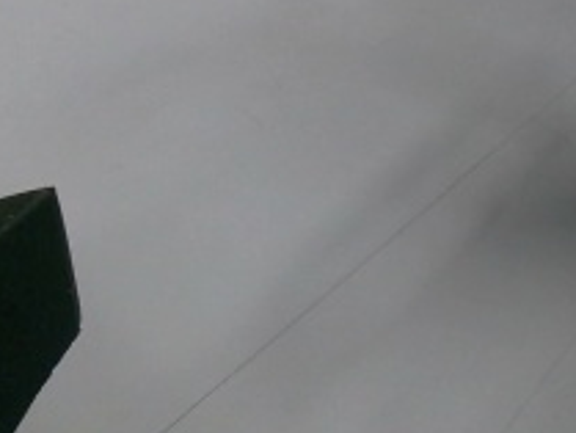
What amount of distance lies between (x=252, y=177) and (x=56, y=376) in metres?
0.127

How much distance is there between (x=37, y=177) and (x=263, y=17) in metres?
0.174

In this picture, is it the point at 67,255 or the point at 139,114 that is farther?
the point at 139,114

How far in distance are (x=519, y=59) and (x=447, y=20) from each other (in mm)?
55

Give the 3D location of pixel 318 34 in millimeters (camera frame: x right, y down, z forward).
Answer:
(19, -111, 377)

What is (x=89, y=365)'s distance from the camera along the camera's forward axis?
0.754 feet

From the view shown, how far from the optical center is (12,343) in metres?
0.077

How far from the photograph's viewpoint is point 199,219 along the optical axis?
0.279m

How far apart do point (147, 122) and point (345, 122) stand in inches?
4.09

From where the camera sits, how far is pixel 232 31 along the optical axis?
0.371 metres

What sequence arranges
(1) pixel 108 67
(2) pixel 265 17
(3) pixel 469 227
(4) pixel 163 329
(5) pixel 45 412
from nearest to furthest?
(5) pixel 45 412 < (4) pixel 163 329 < (3) pixel 469 227 < (1) pixel 108 67 < (2) pixel 265 17

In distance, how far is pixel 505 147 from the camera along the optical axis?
0.329 m

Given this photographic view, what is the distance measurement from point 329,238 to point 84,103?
0.483ft

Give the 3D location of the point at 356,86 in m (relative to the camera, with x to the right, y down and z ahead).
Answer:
(0.040, -0.074, 0.349)

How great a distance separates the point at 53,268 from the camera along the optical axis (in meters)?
0.087

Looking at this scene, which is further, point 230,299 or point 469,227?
point 469,227

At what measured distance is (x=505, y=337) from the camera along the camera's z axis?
253mm

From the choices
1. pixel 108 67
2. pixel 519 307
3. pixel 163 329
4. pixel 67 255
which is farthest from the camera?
pixel 108 67

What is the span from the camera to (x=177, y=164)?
300 mm

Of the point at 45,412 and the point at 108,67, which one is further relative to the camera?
the point at 108,67

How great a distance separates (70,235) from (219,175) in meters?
0.074

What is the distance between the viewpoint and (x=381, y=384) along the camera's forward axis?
23.4 cm

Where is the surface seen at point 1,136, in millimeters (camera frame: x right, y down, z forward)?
(-137, -38, 301)
